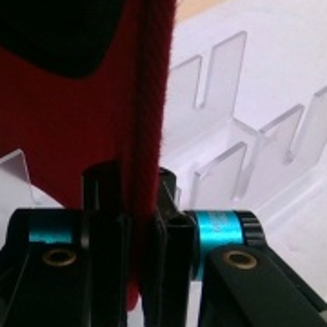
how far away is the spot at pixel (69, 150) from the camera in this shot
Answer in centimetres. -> 13.3 cm.
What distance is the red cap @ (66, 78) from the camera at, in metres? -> 0.093 m.
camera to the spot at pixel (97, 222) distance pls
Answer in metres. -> 0.082 m.
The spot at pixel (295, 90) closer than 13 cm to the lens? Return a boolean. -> False
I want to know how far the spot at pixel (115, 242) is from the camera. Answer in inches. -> 3.2 in.
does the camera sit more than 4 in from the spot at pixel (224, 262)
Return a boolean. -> False
